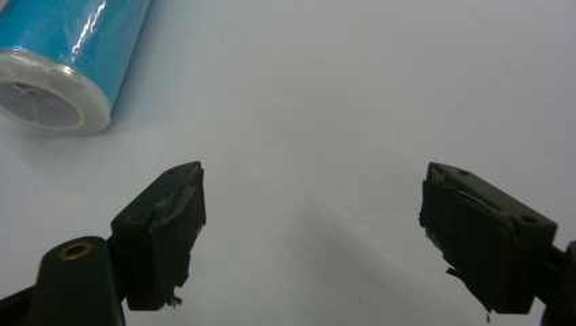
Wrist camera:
### What's the camera depth reading for the spot at pixel (188, 133)?
(A) 2.6 centimetres (B) 18.0 centimetres (C) 5.0 centimetres (D) 9.5 centimetres
B

### What's the camera depth reading for the spot at pixel (442, 52)?
(A) 13.5 centimetres (B) 8.5 centimetres (C) 33.5 centimetres (D) 21.2 centimetres
D

### What's the camera depth reading for the spot at pixel (458, 193)?
(A) 7.9 centimetres (B) 2.8 centimetres (C) 4.7 centimetres
A

